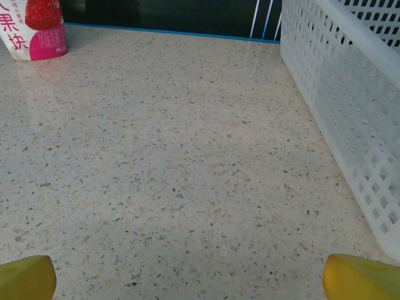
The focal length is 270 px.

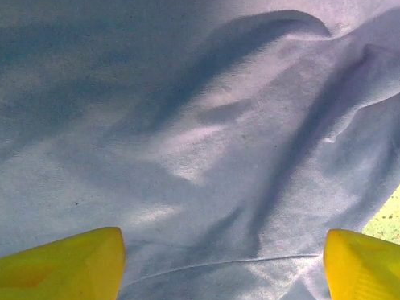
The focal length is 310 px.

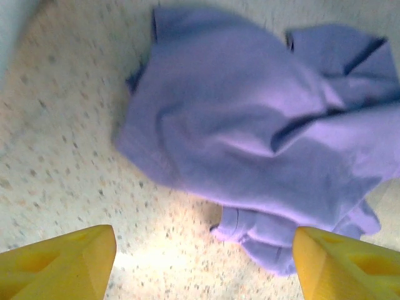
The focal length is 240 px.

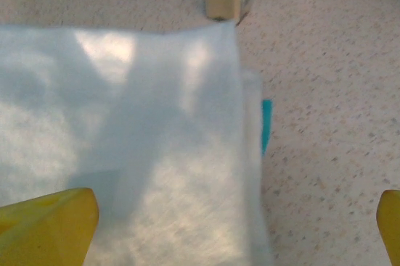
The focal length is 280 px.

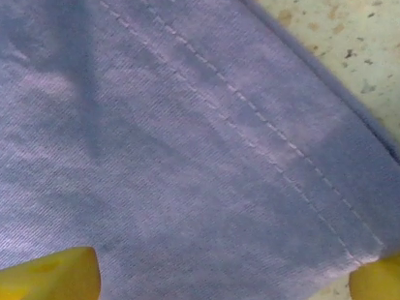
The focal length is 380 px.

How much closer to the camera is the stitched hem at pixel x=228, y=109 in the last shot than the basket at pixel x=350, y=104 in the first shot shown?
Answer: 108mm
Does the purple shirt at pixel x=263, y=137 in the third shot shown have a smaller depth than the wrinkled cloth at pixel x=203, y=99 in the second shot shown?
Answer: no
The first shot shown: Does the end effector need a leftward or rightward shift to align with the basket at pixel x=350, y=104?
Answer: right
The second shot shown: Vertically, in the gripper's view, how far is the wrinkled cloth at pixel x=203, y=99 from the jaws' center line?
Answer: up: 14mm
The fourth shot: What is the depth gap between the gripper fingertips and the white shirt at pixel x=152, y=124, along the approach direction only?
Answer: 45mm
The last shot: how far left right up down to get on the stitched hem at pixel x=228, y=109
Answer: right: 0mm and up: 38mm
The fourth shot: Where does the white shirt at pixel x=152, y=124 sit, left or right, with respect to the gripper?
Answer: left
